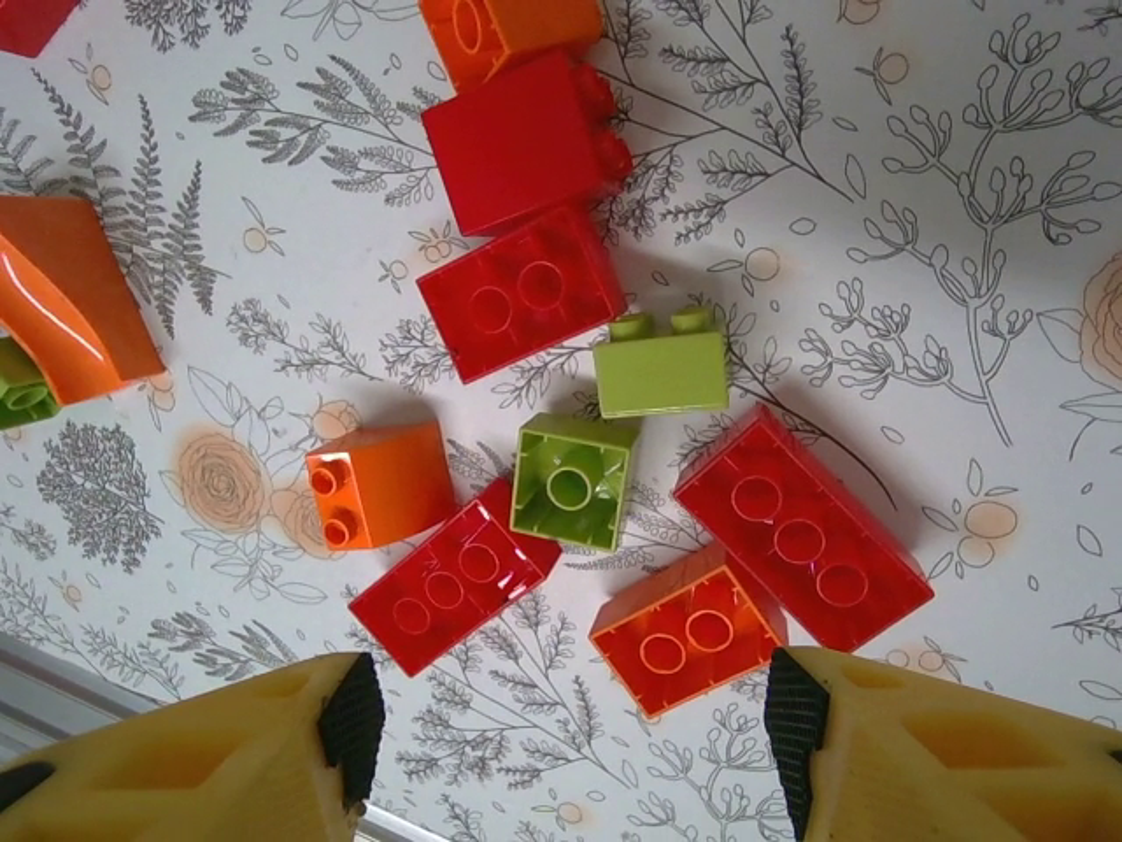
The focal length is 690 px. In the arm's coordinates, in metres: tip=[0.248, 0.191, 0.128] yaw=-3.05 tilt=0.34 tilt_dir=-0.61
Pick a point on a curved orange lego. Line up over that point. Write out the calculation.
Curved orange lego: pixel (67, 307)
Where the gripper would land: (671, 455)
Error right in the image: about -0.193 m
Error up in the image: about 0.045 m
Image right, in the arm's axes = (cos(yaw), sin(yaw)) = (cos(-3.05), sin(-3.05)) = (-0.996, -0.091)
Image up, in the arm's axes = (-sin(yaw), cos(yaw)) = (0.091, -0.996)
Move = error right * image right + error up * image up = -0.193 * (-0.996, -0.091) + 0.045 * (0.091, -0.996) = (0.196, -0.027) m
New position = tip + move = (0.248, 0.191) + (0.196, -0.027) = (0.444, 0.164) m
Length of the move = sqrt(0.196^2 + (-0.027)^2) = 0.198 m
Lined up already (within 0.02 m)? 0.198 >= 0.02, so no
